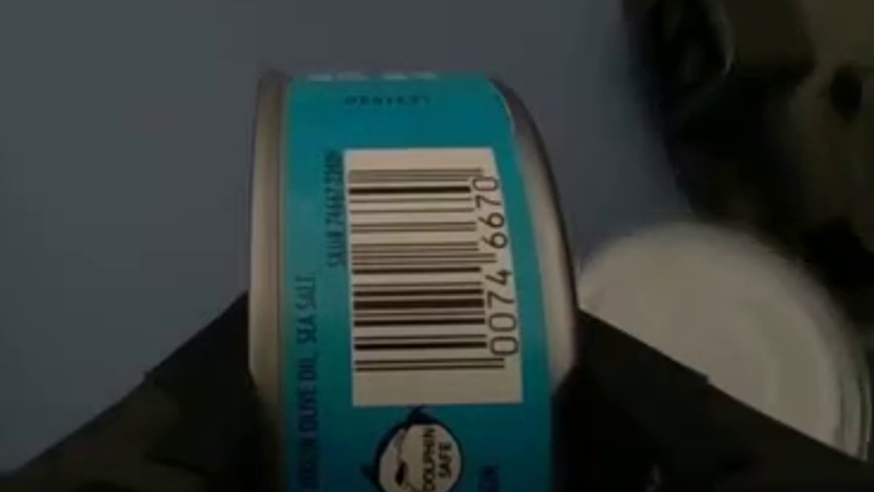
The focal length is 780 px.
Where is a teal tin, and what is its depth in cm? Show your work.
Location: (414, 299)
Opposite edges: (251, 343), (571, 343)
Span in pixels = 571 - 251 = 320 px
Real span: about 3.3 cm
Depth = focal length * real span / span in pixels = 780 * 3.3 / 320 = 8.0 cm
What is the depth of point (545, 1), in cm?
29.6
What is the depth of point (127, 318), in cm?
25.7
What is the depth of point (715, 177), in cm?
24.7
